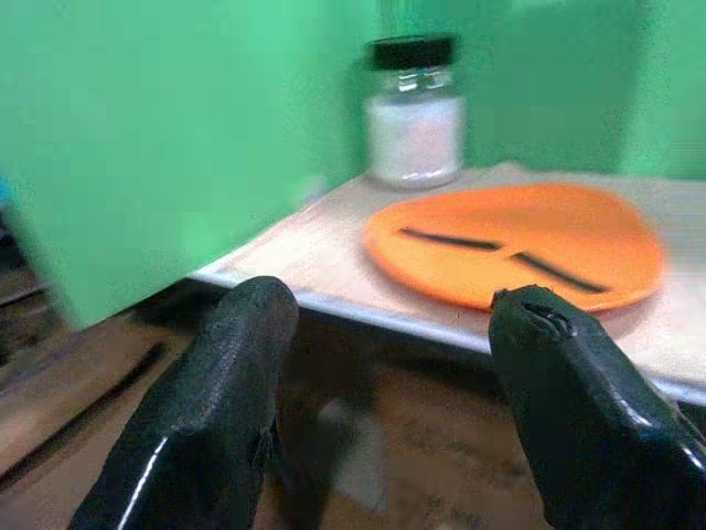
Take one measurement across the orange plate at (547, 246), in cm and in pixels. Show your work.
Actual size: about 22.7 cm
Endpoints: (365, 245), (661, 248)
Size in pixels = sqrt((661 - 365)^2 + (248 - 245)^2) = 296 px
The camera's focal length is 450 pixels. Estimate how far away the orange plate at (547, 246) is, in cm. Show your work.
Depth = focal length * actual size / size in pixels = 450 * 22.7 / 296 = 34.5 cm
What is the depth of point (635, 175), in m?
0.503
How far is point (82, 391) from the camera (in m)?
0.546
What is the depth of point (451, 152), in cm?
53.2
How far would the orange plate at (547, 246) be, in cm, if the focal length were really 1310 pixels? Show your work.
Depth = focal length * actual size / size in pixels = 1310 * 22.7 / 296 = 100.5 cm
